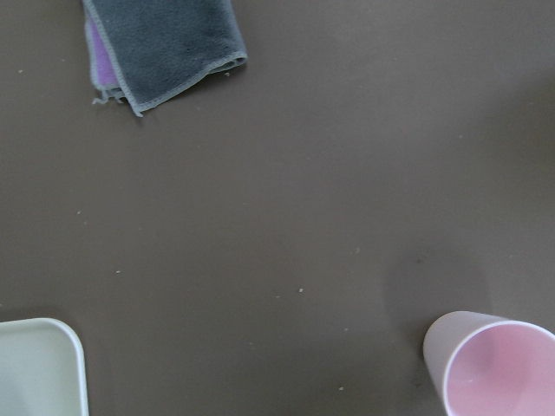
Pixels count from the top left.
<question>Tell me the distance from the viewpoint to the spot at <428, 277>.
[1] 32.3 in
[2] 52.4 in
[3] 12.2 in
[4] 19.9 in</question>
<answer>[3]</answer>
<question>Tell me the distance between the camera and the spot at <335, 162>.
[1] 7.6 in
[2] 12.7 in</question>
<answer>[2]</answer>
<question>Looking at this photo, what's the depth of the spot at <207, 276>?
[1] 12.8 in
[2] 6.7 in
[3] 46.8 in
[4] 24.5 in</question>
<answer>[1]</answer>
